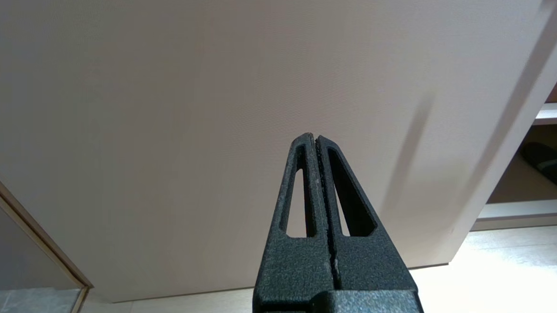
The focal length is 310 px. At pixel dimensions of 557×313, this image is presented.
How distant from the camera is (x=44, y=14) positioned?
0.377m

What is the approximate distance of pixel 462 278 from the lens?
83.7cm

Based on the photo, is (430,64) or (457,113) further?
(457,113)

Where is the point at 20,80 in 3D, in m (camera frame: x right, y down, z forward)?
(-0.349, -0.103, 0.424)

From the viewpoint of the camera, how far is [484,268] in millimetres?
856

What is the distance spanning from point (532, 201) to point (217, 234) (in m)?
0.976

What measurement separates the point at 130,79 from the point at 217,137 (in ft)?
0.496

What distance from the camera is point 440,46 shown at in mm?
447

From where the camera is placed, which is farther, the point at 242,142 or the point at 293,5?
the point at 242,142

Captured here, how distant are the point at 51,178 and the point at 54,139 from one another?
8.9 cm

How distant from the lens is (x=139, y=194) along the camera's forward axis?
0.576 meters

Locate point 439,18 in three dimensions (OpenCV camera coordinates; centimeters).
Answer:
(22.3, -19.1, 42.0)

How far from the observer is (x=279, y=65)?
1.450 feet

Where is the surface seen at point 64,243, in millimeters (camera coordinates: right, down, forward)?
(-441, 181, 646)

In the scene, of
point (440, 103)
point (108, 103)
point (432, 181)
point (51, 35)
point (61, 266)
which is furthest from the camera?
point (61, 266)

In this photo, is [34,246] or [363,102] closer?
[363,102]

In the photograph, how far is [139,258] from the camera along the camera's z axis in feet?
2.300

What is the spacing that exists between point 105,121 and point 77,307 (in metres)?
0.614

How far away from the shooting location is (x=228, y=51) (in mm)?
423

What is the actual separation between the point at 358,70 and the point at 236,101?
0.189 meters

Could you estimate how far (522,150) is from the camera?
1085 millimetres

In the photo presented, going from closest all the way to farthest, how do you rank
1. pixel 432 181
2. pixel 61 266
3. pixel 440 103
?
pixel 440 103 → pixel 432 181 → pixel 61 266

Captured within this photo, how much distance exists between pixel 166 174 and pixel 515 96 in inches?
24.40
